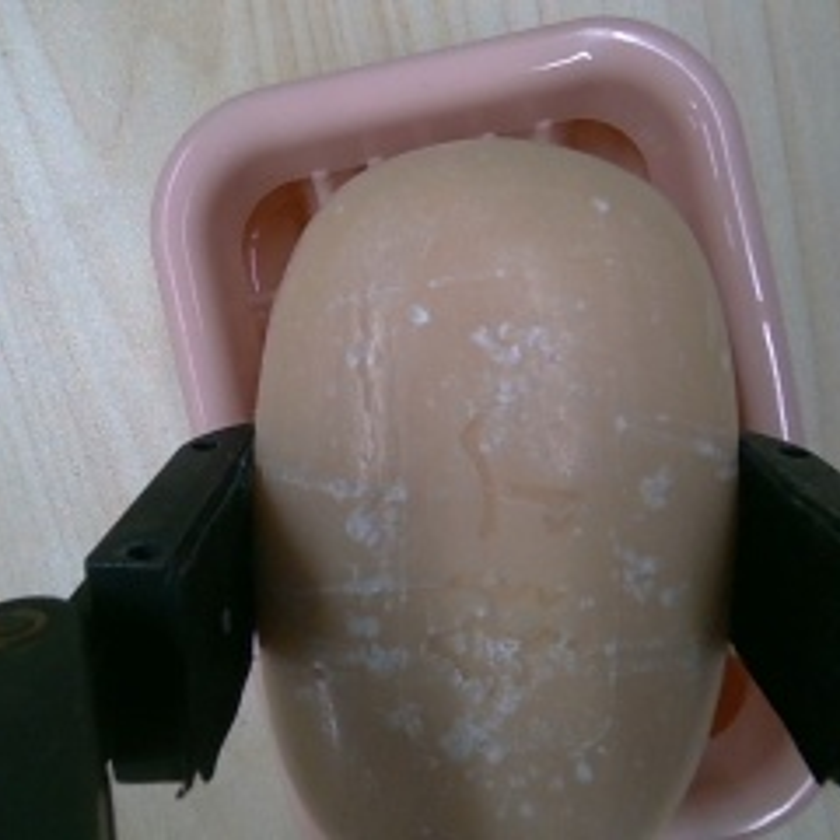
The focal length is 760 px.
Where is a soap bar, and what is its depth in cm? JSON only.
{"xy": [498, 418], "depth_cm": 7.4}
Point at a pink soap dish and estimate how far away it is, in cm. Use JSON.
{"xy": [596, 85], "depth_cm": 10.7}
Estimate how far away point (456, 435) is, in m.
0.07
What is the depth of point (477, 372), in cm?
7.4
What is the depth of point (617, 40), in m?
0.11
